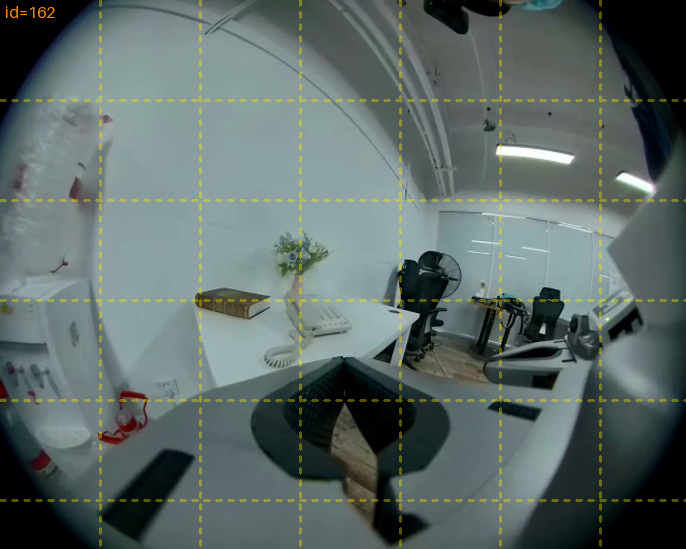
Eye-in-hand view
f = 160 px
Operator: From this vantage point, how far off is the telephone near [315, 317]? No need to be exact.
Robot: roughly 43cm
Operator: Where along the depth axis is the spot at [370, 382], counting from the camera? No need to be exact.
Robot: roughly 7cm
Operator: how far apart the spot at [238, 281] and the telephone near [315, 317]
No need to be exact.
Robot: roughly 45cm
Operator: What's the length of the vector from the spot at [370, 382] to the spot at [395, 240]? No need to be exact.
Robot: roughly 207cm
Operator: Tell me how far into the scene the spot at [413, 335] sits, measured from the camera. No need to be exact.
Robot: roughly 135cm
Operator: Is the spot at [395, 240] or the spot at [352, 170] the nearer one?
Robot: the spot at [352, 170]
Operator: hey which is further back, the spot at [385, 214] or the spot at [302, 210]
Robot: the spot at [385, 214]
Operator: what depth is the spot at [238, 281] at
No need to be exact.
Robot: roughly 65cm
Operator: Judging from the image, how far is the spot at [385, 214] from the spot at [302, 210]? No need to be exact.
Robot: roughly 109cm
